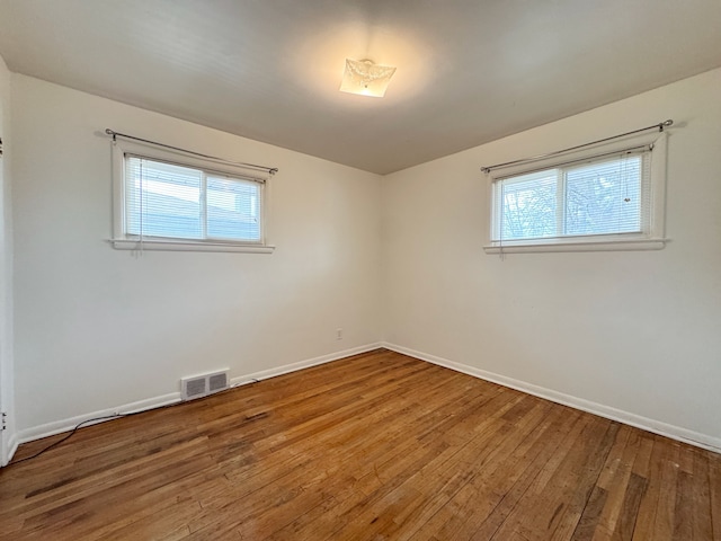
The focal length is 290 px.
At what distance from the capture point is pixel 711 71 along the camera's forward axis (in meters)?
1.90

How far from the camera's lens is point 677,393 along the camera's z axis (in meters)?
2.05

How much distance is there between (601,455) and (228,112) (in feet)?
12.2

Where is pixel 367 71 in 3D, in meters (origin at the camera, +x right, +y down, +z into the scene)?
(0.05, -1.24, 1.80)

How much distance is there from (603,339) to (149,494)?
3270 millimetres

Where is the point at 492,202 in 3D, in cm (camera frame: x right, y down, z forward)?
(139, -71, 301)

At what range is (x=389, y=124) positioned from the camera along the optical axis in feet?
8.66

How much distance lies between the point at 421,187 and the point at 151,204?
2894 millimetres

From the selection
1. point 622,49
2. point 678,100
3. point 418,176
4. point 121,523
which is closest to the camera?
point 121,523

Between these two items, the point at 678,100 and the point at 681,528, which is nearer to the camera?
the point at 681,528

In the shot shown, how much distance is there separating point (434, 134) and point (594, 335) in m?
2.29

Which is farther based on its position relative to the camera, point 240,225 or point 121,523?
point 240,225

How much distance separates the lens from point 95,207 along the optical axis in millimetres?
2188

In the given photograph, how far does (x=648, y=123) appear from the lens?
6.97 feet

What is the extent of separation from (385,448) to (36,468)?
6.88ft

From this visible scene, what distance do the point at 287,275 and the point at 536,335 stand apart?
2616 mm

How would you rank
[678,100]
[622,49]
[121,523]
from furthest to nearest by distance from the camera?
[678,100] → [622,49] → [121,523]

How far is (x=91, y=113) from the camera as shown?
2.17 meters

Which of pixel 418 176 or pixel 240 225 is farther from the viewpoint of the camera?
pixel 418 176

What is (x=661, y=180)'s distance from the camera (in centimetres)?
207

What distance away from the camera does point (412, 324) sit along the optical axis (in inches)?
151

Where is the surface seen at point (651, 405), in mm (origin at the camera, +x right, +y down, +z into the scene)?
(2171, 1003, 2141)

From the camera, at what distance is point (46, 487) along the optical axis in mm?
1557
